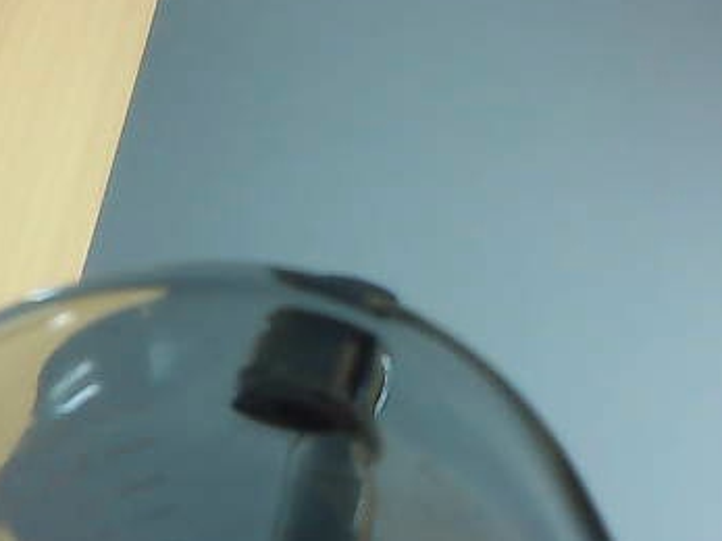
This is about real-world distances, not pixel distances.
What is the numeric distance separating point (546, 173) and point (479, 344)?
15.33 inches

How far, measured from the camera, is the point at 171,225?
1.97 m

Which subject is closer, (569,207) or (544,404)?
(544,404)

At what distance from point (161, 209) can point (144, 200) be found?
49mm

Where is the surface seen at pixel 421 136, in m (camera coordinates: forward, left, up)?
(1.972, -0.127, 0.282)

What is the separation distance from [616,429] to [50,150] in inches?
47.53

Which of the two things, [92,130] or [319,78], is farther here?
[319,78]

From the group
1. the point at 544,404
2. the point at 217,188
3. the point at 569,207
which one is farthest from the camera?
the point at 217,188

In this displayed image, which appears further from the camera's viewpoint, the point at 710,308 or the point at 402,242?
the point at 402,242

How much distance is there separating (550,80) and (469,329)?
1.986 ft

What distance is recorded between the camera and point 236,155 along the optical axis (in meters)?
2.04

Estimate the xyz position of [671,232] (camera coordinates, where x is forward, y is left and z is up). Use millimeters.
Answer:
(1754, -568, 72)

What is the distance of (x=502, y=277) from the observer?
1771 mm

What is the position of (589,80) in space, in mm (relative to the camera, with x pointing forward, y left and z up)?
(1967, -476, 397)

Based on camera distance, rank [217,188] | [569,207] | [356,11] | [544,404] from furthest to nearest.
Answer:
[356,11] > [217,188] > [569,207] > [544,404]

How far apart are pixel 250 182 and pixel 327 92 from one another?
0.914ft

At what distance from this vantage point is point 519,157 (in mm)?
1902

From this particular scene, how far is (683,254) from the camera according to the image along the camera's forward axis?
1726 millimetres

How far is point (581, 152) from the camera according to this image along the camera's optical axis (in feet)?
6.16

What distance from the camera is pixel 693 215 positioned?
5.774 feet

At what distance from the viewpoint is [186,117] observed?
83.61 inches

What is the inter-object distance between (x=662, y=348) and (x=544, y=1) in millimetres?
872

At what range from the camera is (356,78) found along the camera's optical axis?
2094mm
